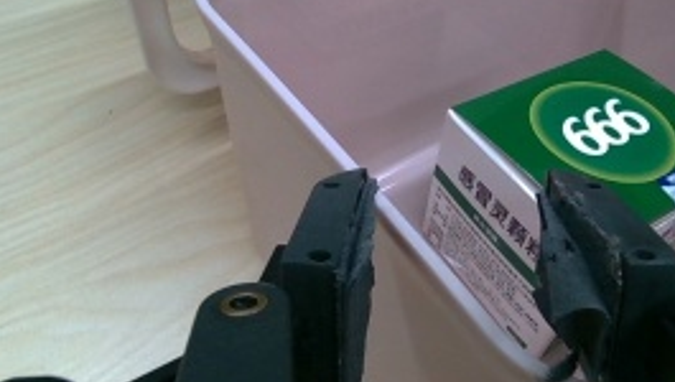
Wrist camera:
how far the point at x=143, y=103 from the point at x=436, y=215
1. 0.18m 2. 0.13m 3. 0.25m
1
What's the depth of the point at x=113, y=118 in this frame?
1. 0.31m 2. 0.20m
1
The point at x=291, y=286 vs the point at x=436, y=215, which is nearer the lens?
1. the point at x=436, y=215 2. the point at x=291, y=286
2
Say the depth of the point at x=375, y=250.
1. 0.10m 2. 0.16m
1
